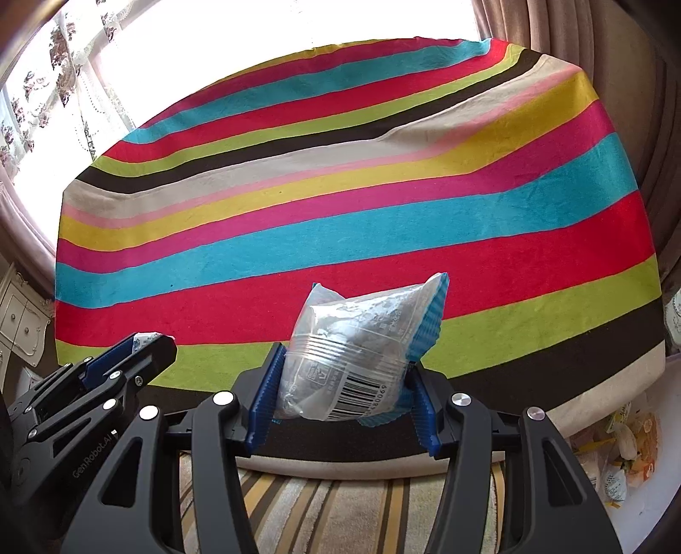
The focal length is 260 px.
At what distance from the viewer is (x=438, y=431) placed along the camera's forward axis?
0.219ft

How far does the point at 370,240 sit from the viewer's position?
0.235 m

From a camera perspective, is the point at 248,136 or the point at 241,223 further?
the point at 248,136

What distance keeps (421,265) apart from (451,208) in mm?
82

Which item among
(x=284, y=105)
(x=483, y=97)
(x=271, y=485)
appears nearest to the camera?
(x=271, y=485)

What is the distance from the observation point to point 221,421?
0.065 metres

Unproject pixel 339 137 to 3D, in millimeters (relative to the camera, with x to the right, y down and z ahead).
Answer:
(-4, -230, 368)

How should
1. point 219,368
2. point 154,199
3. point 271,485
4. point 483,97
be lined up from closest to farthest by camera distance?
point 271,485 < point 219,368 < point 483,97 < point 154,199

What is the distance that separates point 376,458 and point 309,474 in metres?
0.045

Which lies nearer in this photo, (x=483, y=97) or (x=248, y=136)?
(x=483, y=97)

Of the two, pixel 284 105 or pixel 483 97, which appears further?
pixel 284 105

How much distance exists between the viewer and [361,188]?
285mm

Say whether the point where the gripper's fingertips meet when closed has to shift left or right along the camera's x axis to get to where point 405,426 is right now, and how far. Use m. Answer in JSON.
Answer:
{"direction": "right", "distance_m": 0.038}

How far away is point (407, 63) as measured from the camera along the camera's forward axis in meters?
0.358

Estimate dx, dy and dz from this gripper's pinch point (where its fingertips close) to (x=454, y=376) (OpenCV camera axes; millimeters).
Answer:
(72, 24, 23)

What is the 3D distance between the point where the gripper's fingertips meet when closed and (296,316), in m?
0.084

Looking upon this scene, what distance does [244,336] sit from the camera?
0.203 meters

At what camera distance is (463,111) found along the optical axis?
0.270 meters

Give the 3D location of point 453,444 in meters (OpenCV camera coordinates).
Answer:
(0.033, 0.047, 0.061)

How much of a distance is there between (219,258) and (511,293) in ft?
0.944

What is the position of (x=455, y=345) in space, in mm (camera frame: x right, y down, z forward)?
(78, 43, 164)

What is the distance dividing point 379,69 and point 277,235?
398mm

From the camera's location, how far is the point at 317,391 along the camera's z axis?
8.4cm

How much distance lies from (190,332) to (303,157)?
286 millimetres

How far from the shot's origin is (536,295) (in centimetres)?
16.8

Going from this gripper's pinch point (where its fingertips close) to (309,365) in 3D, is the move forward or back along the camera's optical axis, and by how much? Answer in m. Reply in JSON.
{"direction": "back", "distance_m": 0.041}
